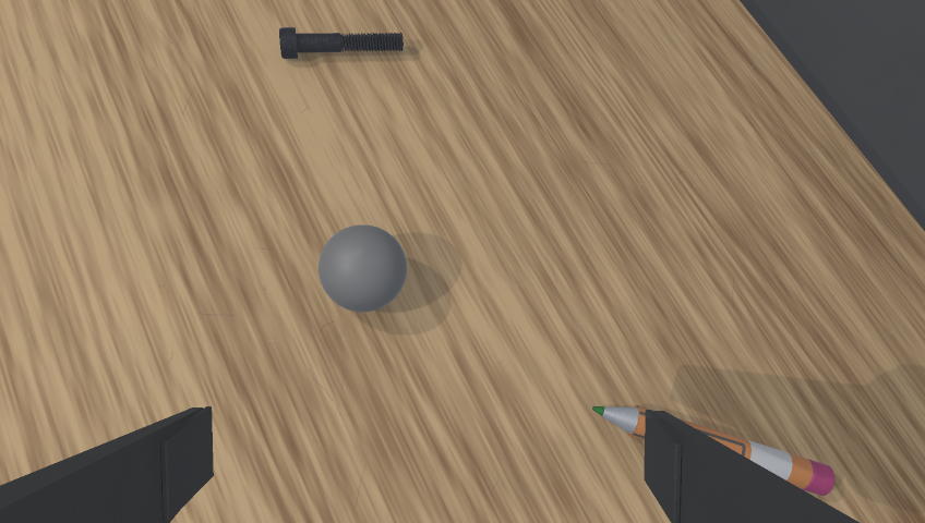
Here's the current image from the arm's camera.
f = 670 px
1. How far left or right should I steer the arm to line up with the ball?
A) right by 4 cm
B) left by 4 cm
B) left by 4 cm
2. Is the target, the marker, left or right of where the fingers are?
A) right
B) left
A) right
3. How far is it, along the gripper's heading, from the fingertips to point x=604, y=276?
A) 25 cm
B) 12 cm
A) 25 cm
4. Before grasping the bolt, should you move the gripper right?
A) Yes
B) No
B) No
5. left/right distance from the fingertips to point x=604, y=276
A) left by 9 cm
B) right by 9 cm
B) right by 9 cm
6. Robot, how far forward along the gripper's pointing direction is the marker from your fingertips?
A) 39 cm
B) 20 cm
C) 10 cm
B) 20 cm
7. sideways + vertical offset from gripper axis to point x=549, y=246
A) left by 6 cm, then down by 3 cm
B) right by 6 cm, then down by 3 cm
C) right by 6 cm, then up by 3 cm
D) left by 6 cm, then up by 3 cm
C) right by 6 cm, then up by 3 cm
